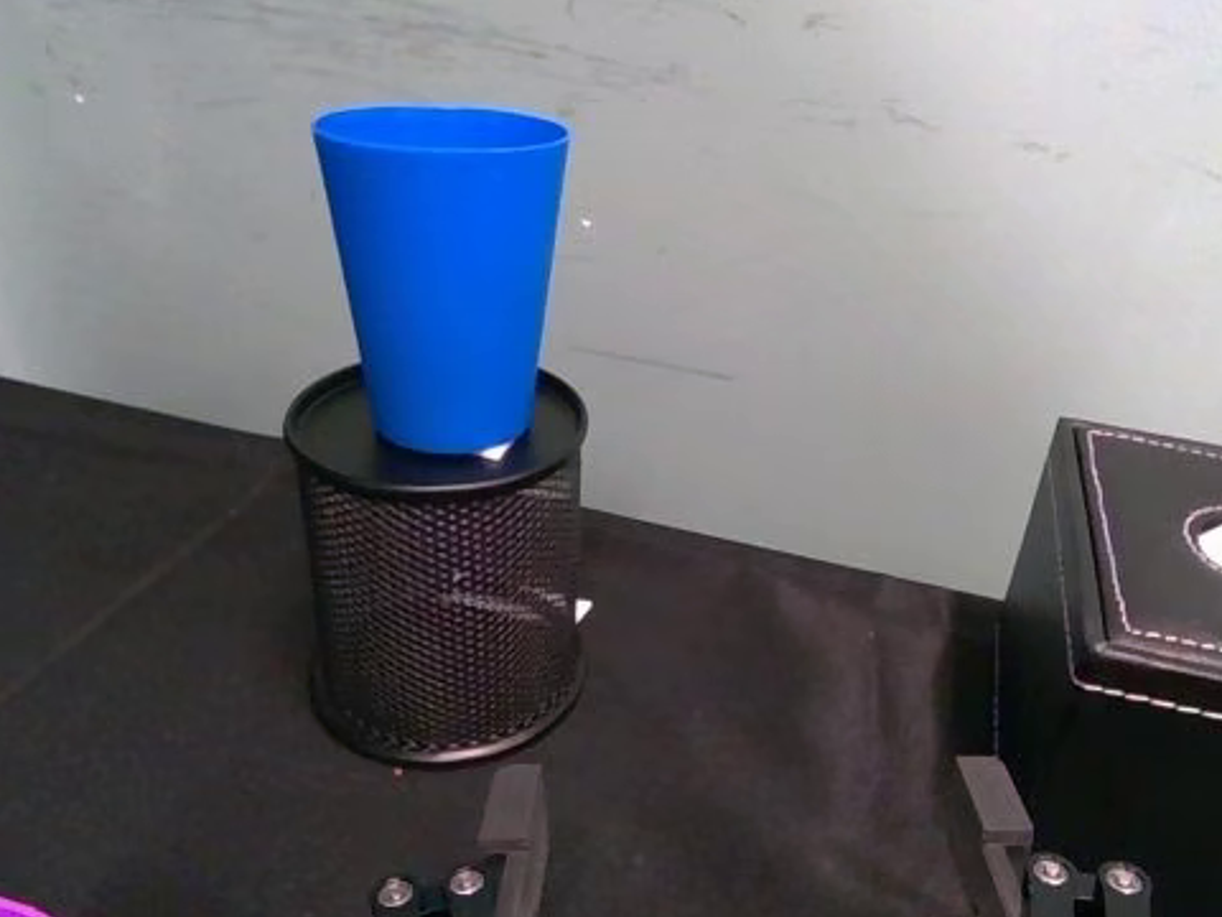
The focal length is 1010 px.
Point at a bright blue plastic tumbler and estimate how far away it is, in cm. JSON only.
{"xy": [441, 194], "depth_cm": 22.6}
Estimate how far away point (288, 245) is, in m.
0.735
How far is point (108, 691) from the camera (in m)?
0.313
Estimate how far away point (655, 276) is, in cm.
65.6
